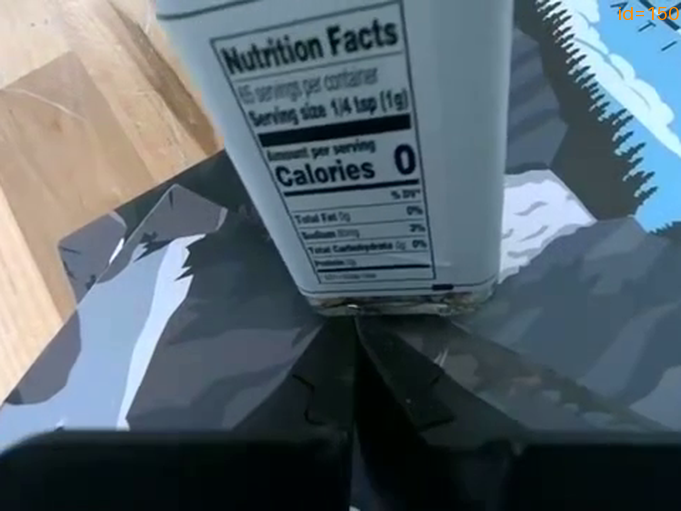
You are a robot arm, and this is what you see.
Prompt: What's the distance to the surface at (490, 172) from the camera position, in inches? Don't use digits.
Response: three inches

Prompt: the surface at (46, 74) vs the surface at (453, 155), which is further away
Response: the surface at (46, 74)

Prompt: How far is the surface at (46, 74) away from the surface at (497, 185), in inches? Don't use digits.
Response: six inches

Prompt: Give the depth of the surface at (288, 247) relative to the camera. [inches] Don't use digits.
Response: three inches

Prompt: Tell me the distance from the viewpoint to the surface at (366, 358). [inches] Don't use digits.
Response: three inches

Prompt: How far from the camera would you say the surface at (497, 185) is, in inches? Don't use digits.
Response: three inches

